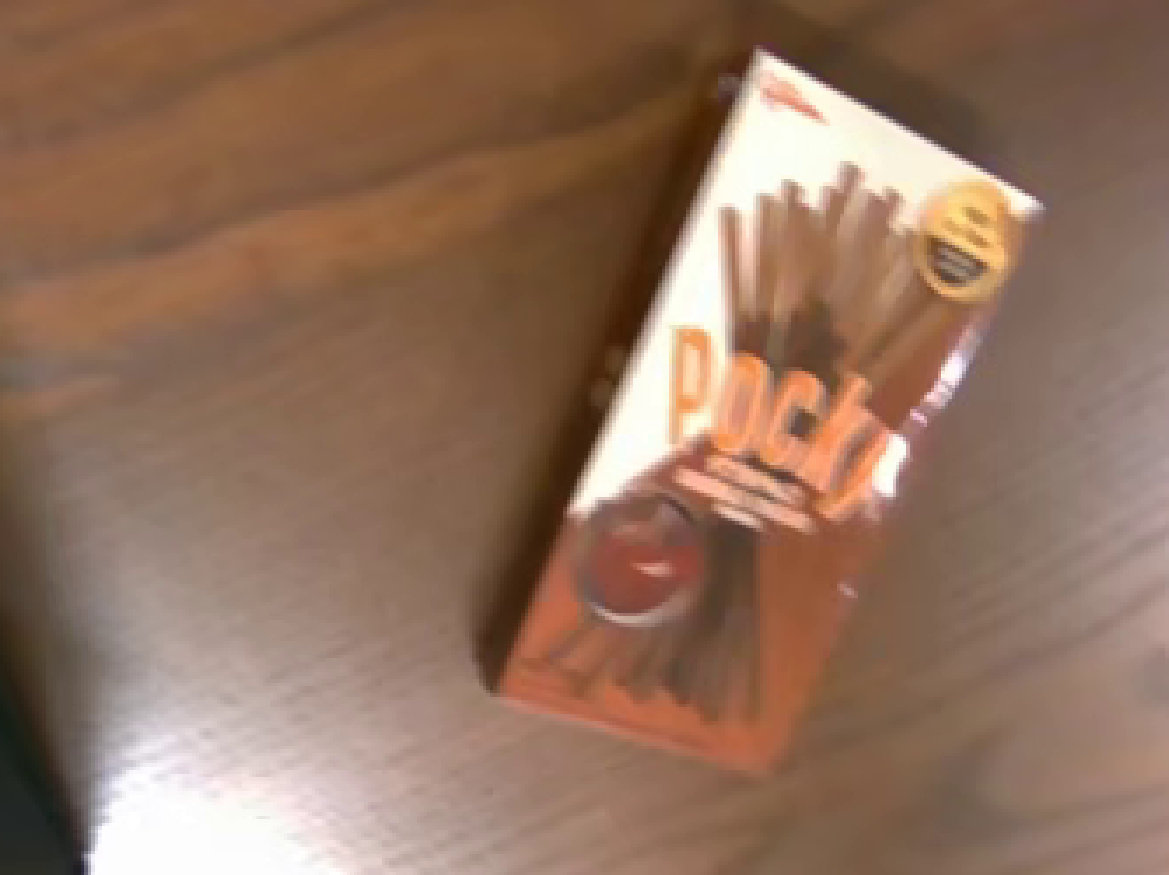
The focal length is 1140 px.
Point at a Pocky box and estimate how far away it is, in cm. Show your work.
Pixel: (848, 250)
Opposite edges: (642, 737), (897, 127)
Size in pixels = sqrt((897 - 642)^2 + (737 - 127)^2) = 661 px
Actual size: about 14.5 cm
Distance from the camera = focal length * actual size / size in pixels = 1140 * 14.5 / 661 = 25.0 cm
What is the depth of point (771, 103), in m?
0.230
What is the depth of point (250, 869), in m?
0.282
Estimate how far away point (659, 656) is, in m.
0.266
